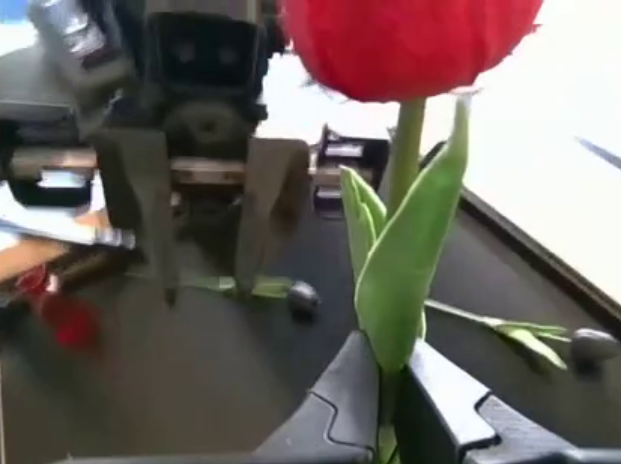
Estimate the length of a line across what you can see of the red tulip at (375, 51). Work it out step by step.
Real span: about 3.5 cm
Endpoints: (296, 51), (510, 51)
Apparent span = 510 - 296 = 214 px
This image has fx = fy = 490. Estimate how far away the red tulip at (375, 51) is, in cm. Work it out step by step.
Distance from the camera = focal length * real span / apparent span = 490 * 3.5 / 214 = 8.0 cm
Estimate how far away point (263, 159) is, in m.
0.23
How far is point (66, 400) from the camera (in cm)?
63.7
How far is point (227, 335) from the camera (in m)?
0.68
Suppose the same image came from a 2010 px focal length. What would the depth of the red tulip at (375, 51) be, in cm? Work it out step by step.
Distance from the camera = focal length * real span / apparent span = 2010 * 3.5 / 214 = 32.9 cm
